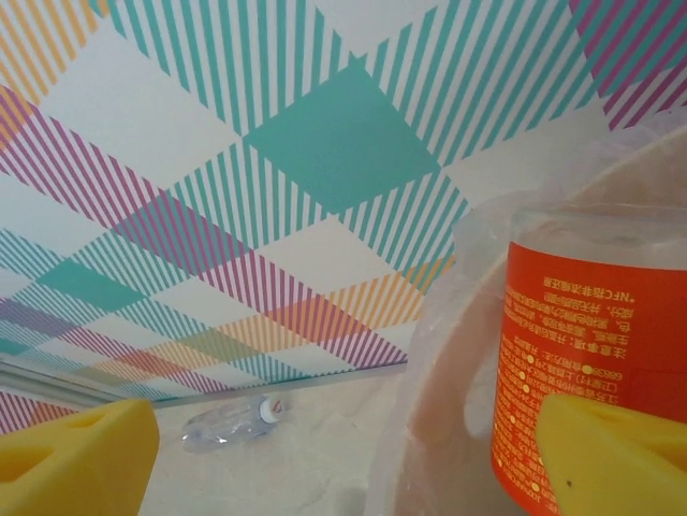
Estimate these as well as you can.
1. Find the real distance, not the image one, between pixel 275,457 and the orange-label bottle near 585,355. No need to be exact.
0.54m.
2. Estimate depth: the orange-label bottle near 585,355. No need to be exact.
0.11m.
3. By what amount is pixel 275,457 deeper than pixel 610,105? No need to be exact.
0.36m.
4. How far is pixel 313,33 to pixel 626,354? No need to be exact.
0.18m.
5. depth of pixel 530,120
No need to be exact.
0.22m.
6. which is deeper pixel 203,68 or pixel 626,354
Pixel 203,68.
